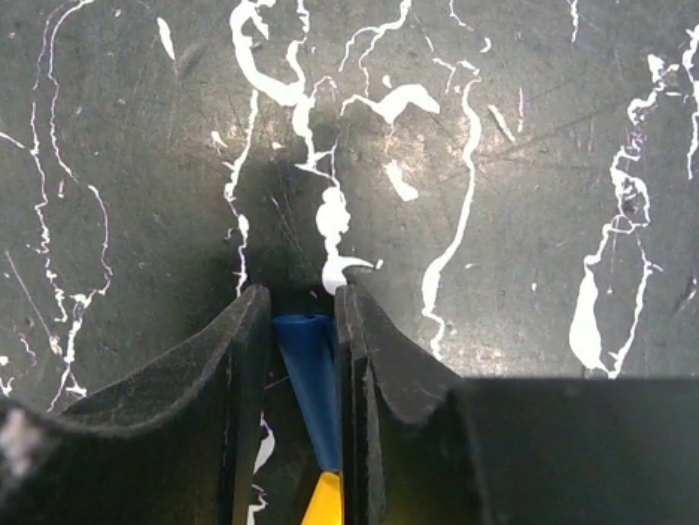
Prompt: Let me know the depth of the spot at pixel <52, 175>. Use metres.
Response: 0.144 metres.

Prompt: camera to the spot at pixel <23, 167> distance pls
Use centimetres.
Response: 14.3 centimetres.

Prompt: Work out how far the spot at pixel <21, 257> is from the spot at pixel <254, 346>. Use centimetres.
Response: 7.2 centimetres.

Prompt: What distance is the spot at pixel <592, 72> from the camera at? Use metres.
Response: 0.150 metres.

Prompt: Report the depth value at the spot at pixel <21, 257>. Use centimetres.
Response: 14.7 centimetres.

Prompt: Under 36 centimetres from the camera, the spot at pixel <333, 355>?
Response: Yep.

